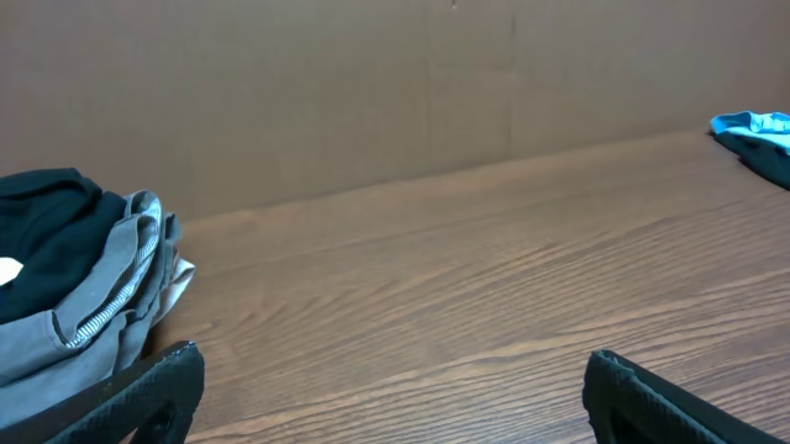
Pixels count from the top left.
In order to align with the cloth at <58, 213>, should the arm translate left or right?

Going by the photo, left.

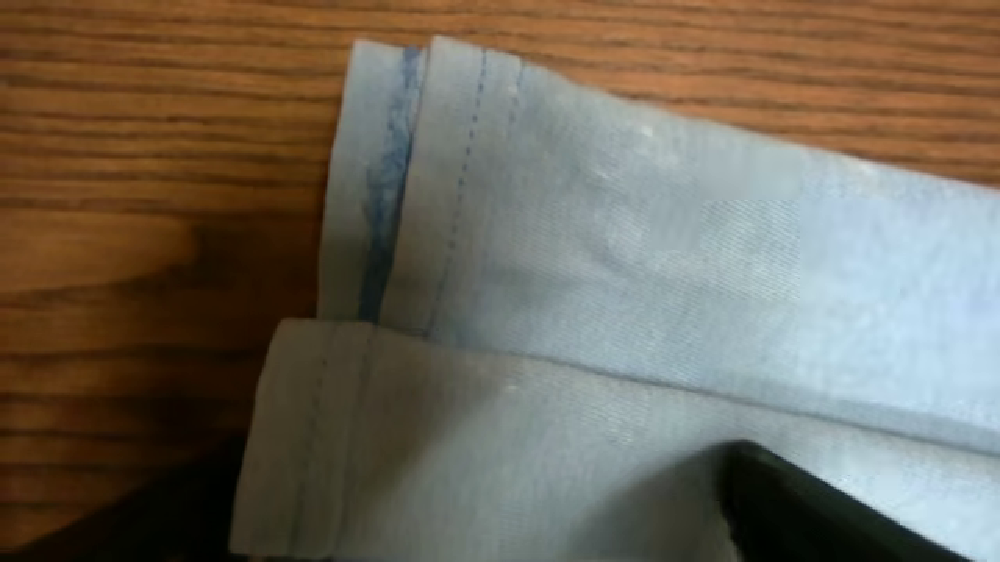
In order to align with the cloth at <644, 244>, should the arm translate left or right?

Going by the photo, right.

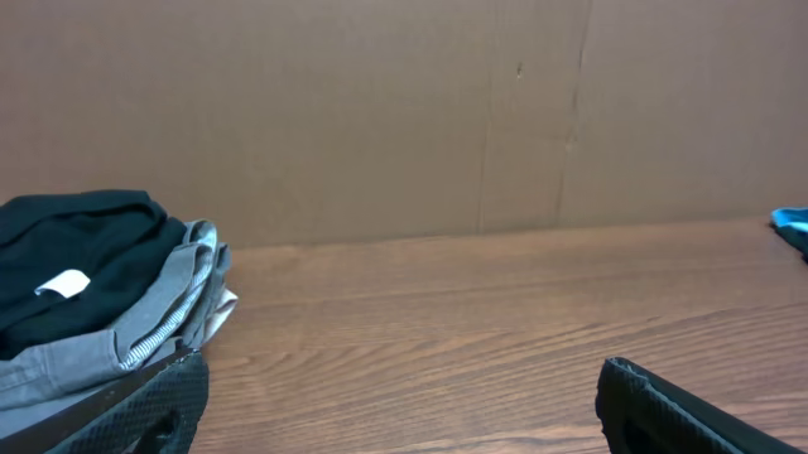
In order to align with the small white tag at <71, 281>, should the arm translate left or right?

Going by the photo, left.

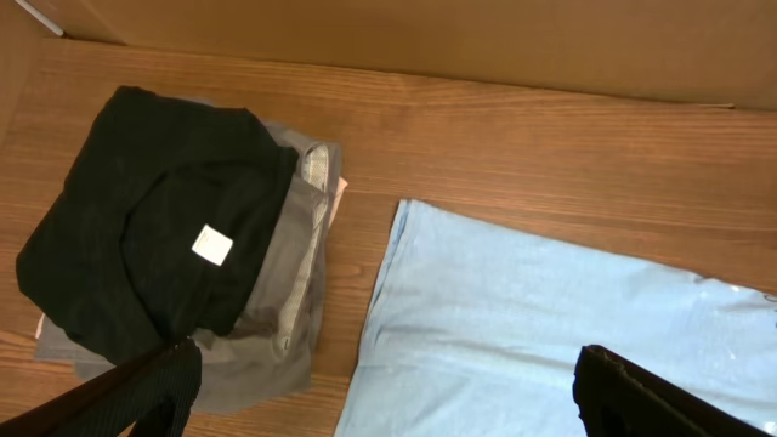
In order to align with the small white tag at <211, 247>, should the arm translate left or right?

Going by the photo, left.

